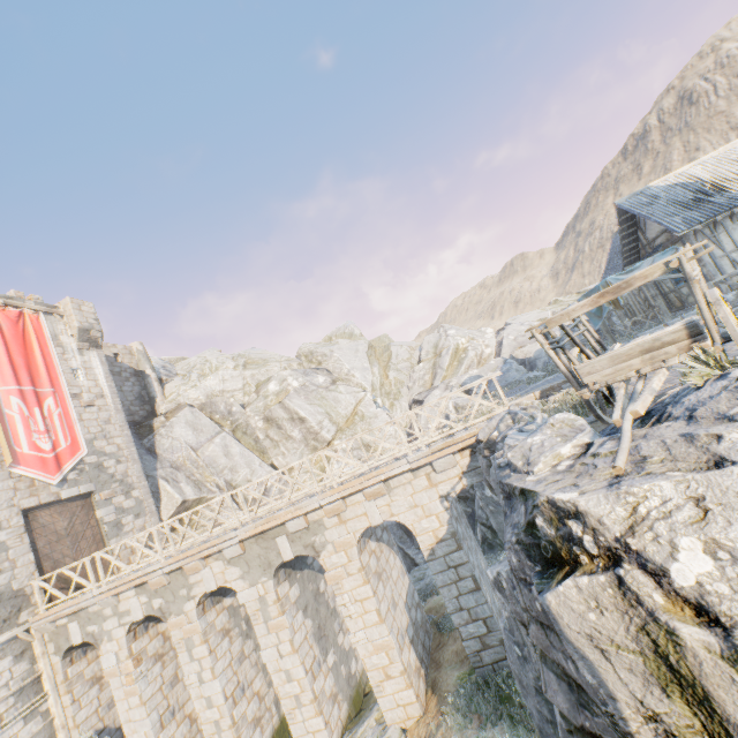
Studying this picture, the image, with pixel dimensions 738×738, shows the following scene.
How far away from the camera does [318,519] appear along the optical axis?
37.3 ft

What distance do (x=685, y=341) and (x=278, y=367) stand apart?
32.3m

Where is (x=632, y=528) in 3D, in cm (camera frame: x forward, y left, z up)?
(233, -167, -101)

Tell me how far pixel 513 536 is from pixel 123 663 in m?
15.6

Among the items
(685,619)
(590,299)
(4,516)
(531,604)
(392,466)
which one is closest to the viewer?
(685,619)

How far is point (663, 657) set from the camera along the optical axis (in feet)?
7.32

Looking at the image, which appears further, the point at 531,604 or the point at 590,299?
the point at 590,299

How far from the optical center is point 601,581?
2.47 meters

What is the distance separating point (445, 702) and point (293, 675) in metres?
4.57

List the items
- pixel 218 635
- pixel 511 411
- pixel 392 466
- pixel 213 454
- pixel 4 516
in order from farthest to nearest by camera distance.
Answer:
pixel 213 454 → pixel 4 516 → pixel 218 635 → pixel 392 466 → pixel 511 411

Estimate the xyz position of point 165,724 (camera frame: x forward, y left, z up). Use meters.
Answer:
(12.68, 6.99, -12.22)

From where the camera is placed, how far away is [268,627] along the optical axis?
37.9 feet

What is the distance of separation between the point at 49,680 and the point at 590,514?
19355 mm

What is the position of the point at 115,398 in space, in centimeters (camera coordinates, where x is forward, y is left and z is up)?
(2098, 1439, -167)

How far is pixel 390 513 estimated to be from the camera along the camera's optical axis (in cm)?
1091

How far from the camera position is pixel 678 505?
7.16 feet

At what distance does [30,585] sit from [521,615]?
1758 cm

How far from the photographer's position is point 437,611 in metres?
15.4

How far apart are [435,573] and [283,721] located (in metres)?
9.12

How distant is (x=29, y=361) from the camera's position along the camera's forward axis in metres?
17.4

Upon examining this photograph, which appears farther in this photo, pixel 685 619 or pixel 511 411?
pixel 511 411

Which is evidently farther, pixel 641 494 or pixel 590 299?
pixel 590 299

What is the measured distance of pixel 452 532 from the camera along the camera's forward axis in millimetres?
10484
